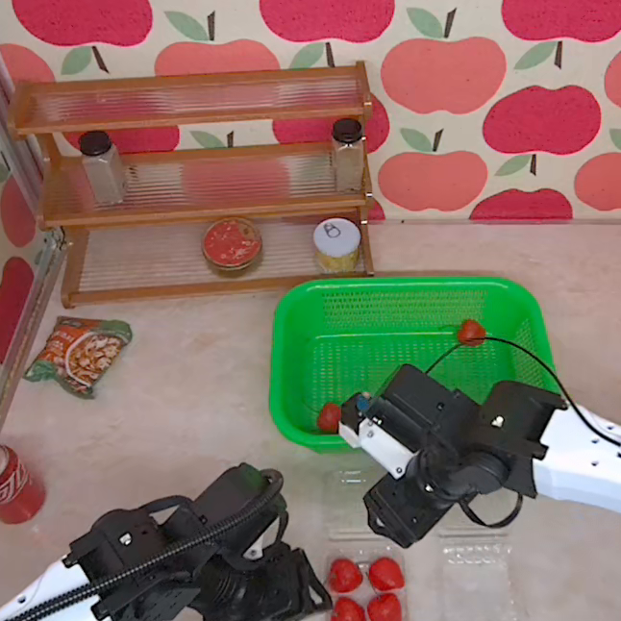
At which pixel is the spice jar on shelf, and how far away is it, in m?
(348, 144), 1.002 m
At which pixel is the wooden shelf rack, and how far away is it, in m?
(157, 186), 1.168 m
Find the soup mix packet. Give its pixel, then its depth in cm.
(80, 354), 104.0 cm
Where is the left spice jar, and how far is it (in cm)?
(98, 150), 98.6 cm
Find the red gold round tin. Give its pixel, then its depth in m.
(232, 246), 1.138 m
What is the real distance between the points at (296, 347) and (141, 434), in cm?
24.7
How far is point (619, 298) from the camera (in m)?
1.133
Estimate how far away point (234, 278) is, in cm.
114.8
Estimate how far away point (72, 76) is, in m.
1.047
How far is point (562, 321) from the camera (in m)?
1.102
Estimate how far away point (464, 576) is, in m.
0.857
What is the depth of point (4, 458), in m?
0.830
